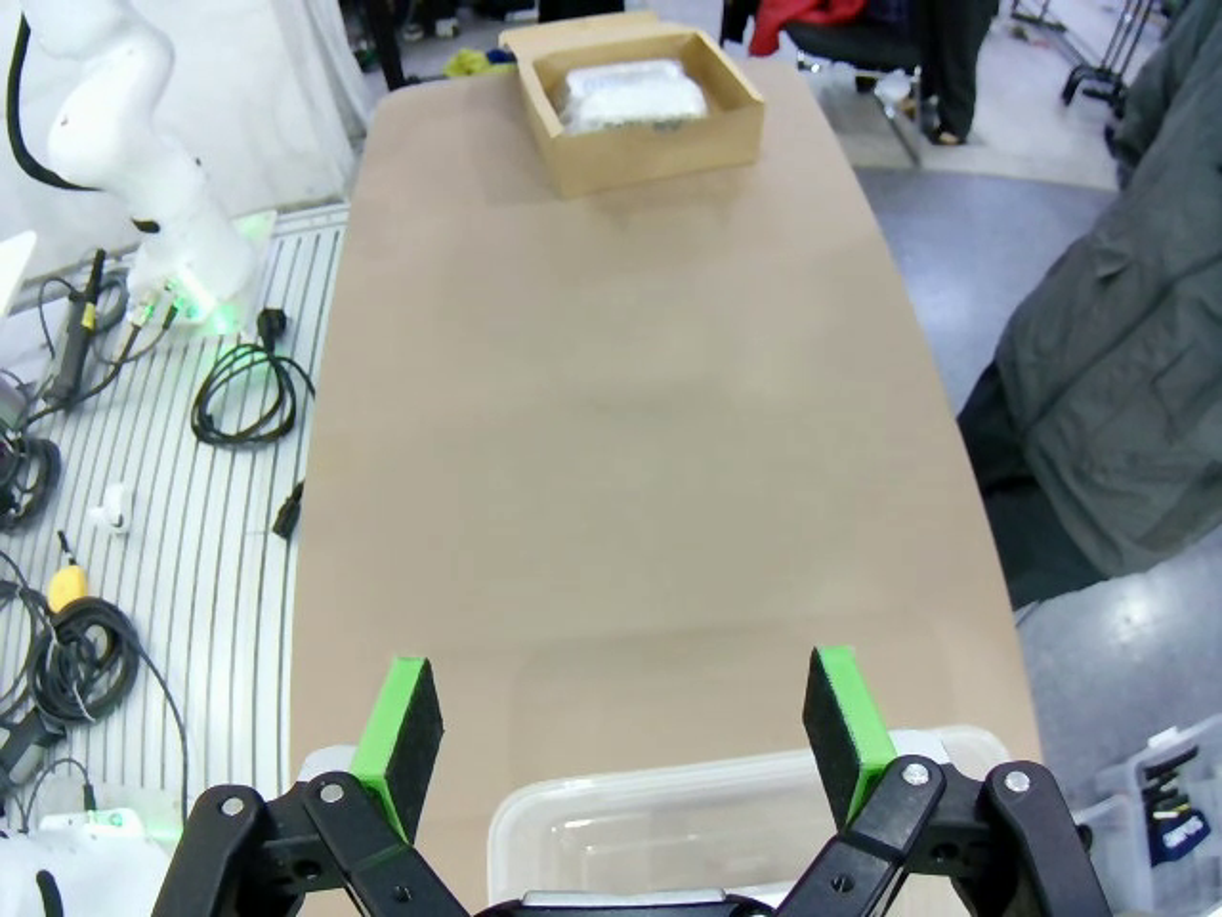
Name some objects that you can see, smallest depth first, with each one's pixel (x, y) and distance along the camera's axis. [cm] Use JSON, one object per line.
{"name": "clear plastic container", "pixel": [749, 824], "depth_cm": 45.5}
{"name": "coiled black cable", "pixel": [81, 661], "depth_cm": 60.7}
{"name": "cardboard box", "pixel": [730, 136], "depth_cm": 71.0}
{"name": "coiled black cable", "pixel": [29, 467], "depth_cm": 74.1}
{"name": "white plastic-wrapped package", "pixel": [653, 90], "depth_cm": 74.3}
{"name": "coiled black cable", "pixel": [281, 415], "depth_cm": 77.4}
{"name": "black chair", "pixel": [875, 50], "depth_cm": 172.7}

